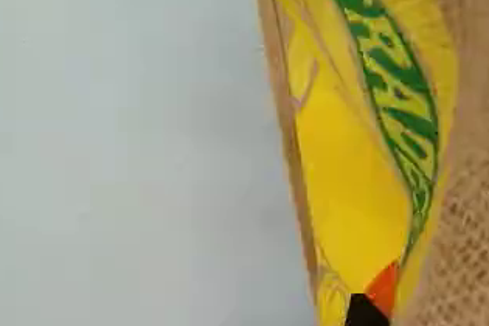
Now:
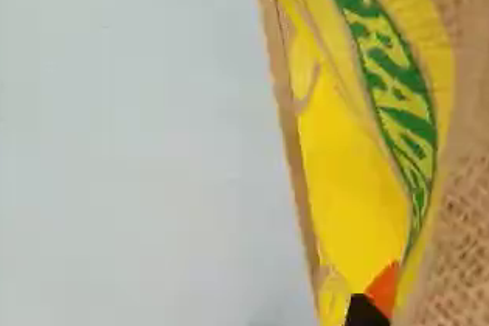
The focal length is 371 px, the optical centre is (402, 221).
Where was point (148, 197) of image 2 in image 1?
[61, 190]
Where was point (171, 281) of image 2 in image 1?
[100, 303]
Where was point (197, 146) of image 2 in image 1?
[124, 118]
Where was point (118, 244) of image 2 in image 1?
[27, 254]
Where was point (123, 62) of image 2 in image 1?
out of view
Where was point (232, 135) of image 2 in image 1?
[170, 102]
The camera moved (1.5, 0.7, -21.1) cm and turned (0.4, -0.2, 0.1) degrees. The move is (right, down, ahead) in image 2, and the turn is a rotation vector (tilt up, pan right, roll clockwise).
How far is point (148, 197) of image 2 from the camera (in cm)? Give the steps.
In image 1: (61, 190)
Lens distortion: too large to triangulate
Estimated depth ≈ 76.0 cm
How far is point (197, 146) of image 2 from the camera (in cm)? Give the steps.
In image 1: (124, 118)
Lens distortion: small
Corrected for the turn = (124, 118) rotated by (-0.4, 0.2, -0.1) degrees = (126, 122)
Disparity in x = 126 − 197 = -71 px
Pixels from centre = 126 − 402 = -276 px
Depth = (focal length × move right − pixels from centre × move ahead) / disparity = (371 × 1.5 − (-276) × (-21.1)) / (-71) = (556.5 − 5823.6) / (-71) = -5267.1 / (-71) = 74.2 cm
